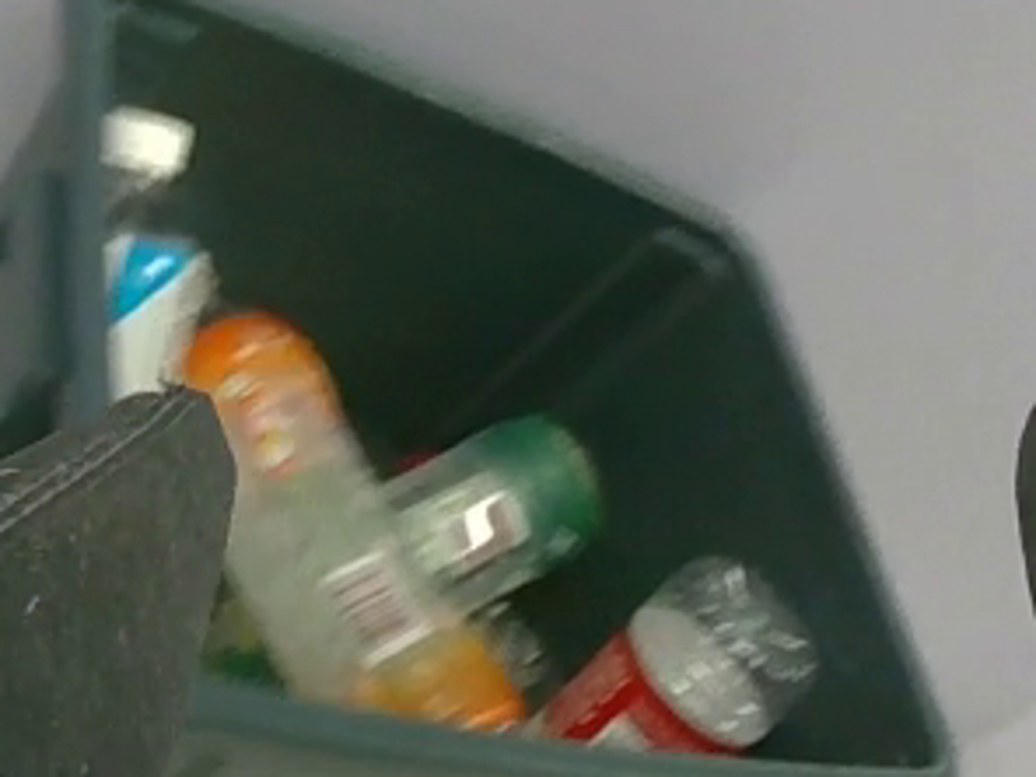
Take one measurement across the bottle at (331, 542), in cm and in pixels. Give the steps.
True size ~ 5.5 cm
Edges: (241, 596), (385, 510)
Size in the image = sqrt((385 - 241)**2 + (596 - 510)**2) = 168 px
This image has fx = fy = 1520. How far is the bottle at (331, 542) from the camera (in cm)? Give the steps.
Depth = focal length * true size / size in the image = 1520 * 5.5 / 168 = 49.8 cm
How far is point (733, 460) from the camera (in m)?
0.62
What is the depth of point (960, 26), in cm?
62.3
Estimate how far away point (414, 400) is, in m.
0.69
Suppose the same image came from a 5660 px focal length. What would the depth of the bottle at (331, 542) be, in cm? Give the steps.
Depth = focal length * true size / size in the image = 5660 * 5.5 / 168 = 185.3 cm
